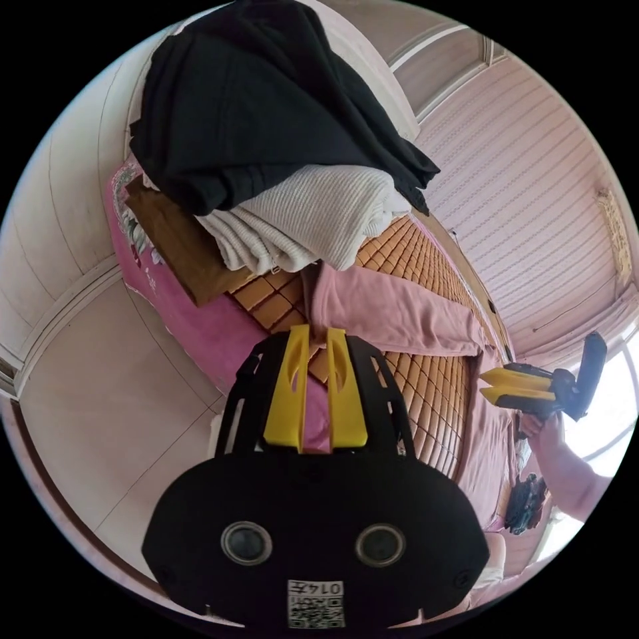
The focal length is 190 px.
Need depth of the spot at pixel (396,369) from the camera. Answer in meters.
0.242 m
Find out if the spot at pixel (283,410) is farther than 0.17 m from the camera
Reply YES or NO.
NO
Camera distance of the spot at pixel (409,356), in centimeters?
26.9 cm
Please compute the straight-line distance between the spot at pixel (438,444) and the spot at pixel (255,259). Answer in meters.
0.349 m
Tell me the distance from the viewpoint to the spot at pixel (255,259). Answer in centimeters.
13.1 cm
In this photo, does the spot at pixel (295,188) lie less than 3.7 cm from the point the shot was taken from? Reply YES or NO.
NO
